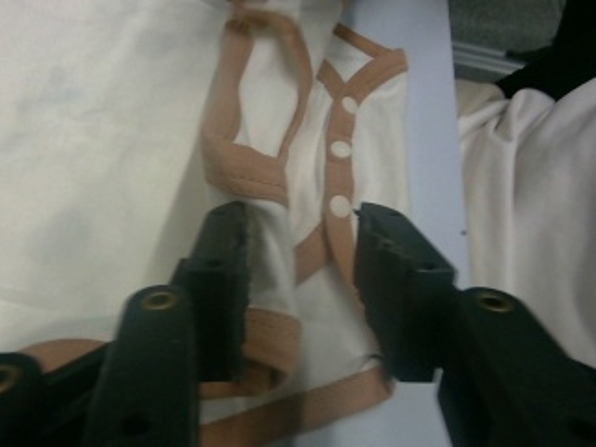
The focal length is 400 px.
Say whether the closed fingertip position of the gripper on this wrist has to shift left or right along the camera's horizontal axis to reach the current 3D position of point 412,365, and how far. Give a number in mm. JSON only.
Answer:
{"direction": "right", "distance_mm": 22}

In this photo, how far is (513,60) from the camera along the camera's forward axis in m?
1.23

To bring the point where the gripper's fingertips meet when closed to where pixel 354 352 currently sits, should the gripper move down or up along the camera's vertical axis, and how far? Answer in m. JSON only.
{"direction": "down", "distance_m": 0.035}

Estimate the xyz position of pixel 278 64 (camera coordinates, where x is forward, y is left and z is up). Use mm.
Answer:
(179, 9, 71)

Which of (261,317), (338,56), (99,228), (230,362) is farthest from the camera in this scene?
(338,56)

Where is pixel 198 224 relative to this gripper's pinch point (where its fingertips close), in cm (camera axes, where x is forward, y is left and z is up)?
(3.8, 3.9, 0.6)

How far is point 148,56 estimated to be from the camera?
191mm

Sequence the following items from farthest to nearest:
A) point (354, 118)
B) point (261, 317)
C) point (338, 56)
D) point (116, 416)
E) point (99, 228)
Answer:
point (338, 56), point (354, 118), point (99, 228), point (261, 317), point (116, 416)

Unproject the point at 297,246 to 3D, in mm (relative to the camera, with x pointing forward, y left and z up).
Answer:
(147, 1, -8)

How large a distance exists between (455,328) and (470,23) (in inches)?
59.14

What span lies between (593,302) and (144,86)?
0.688ft

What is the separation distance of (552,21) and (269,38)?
1.56m

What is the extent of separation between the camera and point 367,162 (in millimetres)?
171

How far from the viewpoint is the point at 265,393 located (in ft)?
0.40

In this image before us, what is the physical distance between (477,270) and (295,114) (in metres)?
0.11

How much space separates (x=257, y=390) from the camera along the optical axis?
0.394 feet

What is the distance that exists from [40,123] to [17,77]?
0.03m

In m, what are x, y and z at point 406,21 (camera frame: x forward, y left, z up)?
(0.235, -0.062, 0.115)

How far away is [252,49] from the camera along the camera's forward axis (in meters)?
0.18

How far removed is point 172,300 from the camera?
0.07m

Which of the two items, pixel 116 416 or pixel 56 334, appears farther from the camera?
pixel 56 334

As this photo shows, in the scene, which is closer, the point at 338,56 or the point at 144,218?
the point at 144,218

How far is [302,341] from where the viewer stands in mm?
130

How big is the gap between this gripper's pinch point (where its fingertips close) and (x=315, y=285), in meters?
0.03

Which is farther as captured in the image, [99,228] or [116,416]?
[99,228]

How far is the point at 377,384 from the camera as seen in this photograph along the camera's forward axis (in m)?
0.13

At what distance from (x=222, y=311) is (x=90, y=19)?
7.79 inches
